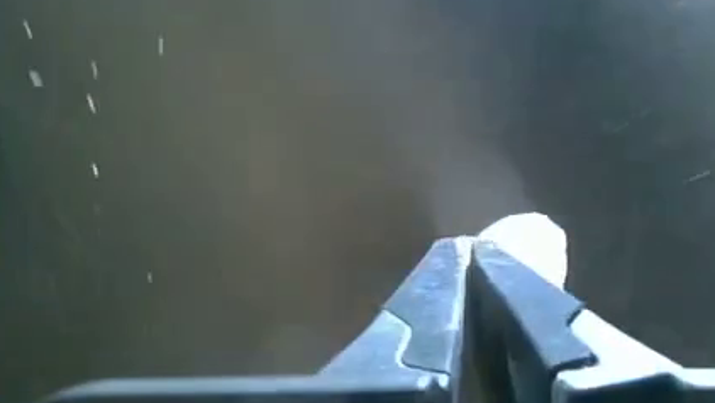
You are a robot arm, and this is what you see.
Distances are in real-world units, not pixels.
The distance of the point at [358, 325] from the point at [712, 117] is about 0.157 m.
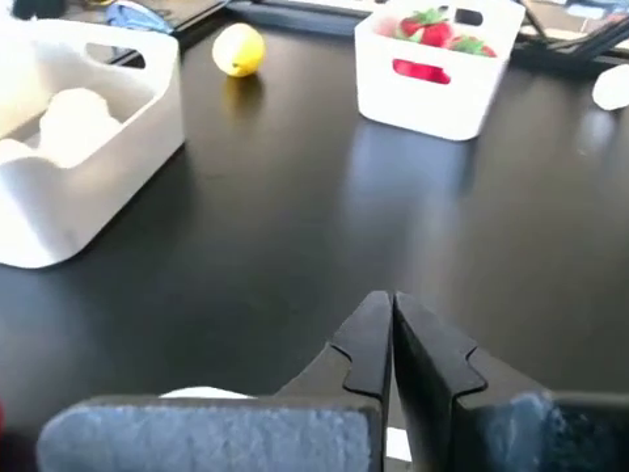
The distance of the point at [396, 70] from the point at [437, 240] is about 0.175 m.
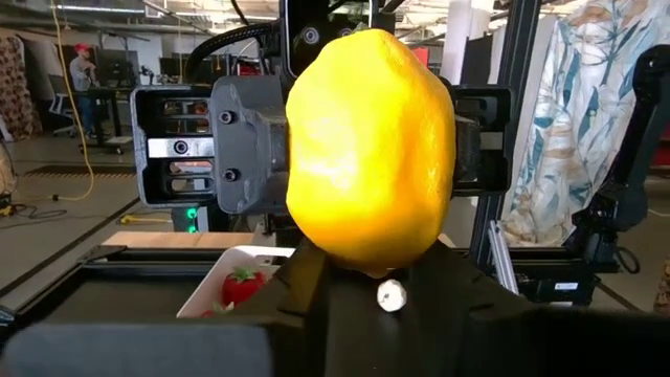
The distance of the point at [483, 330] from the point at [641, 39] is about 2.850 m.
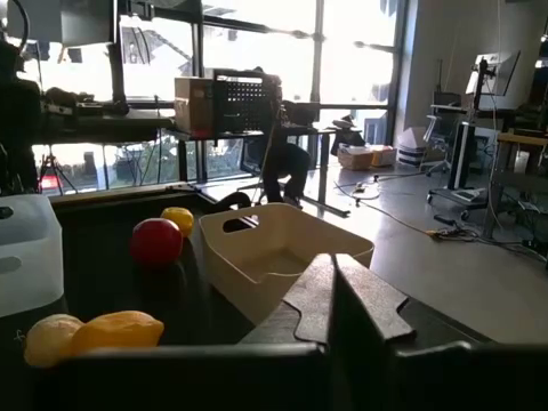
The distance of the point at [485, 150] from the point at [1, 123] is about 4.850 m.
